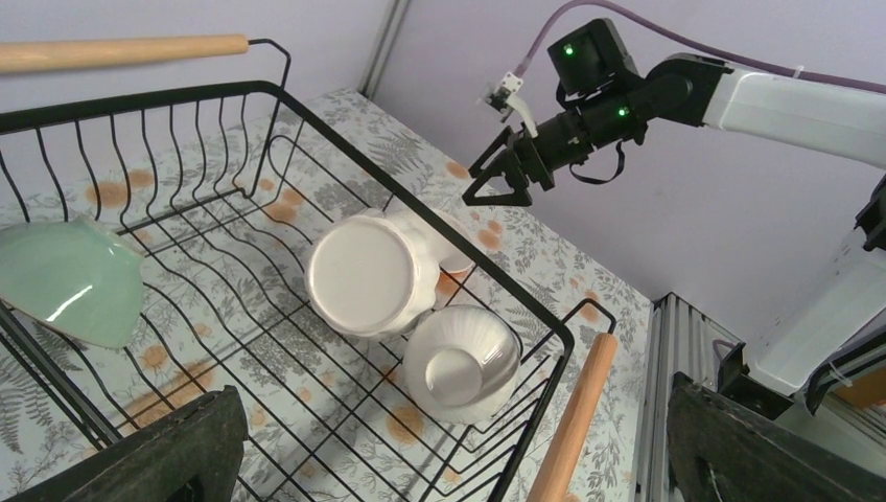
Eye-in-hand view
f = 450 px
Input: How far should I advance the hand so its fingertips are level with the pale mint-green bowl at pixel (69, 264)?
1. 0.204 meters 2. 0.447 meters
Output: 1
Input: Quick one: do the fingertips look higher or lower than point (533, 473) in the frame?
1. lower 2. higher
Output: 2
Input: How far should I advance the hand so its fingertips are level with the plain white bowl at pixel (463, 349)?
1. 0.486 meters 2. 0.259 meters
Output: 2
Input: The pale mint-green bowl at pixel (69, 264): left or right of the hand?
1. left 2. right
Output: 1
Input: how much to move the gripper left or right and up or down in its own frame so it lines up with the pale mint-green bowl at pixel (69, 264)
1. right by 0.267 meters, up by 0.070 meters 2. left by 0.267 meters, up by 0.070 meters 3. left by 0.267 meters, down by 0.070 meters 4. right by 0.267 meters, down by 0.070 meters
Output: 3
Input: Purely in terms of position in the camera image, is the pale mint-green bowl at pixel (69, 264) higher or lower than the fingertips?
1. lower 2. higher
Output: 2
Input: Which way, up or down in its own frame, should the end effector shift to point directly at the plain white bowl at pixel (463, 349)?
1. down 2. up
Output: 1
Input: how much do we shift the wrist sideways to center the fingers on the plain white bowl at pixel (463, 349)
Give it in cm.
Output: Right by 1.1 centimeters
